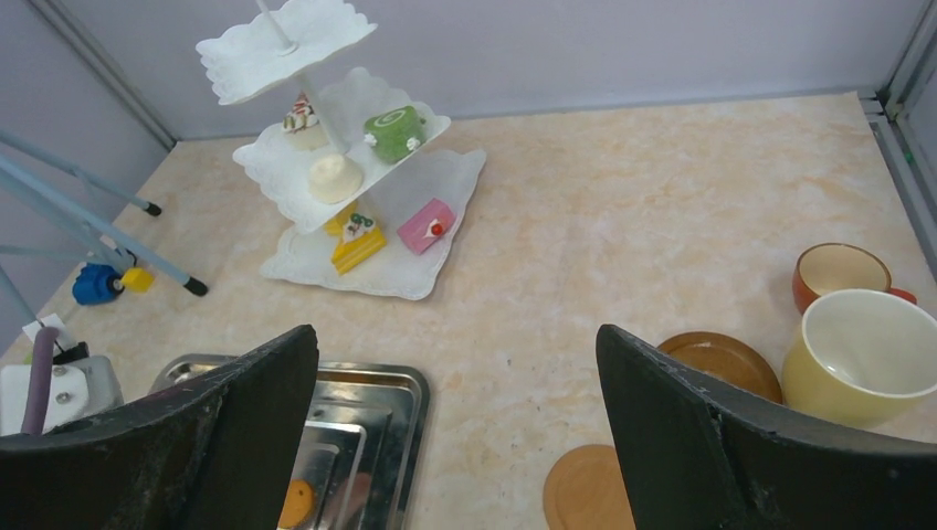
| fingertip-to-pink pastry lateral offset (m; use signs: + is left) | +0.044 |
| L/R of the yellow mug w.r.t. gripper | right |
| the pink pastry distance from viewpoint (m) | 0.573 |
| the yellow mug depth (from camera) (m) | 0.384 |
